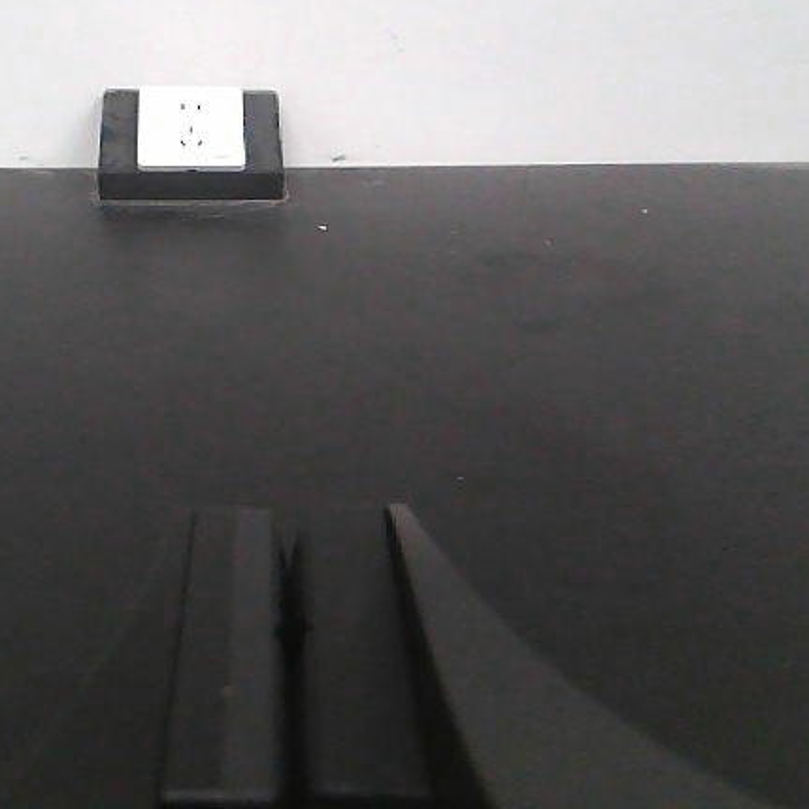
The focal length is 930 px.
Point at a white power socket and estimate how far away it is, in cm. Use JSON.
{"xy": [191, 125], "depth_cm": 75.0}
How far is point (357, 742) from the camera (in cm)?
7.9
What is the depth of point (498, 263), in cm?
63.7
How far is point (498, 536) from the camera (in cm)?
38.1
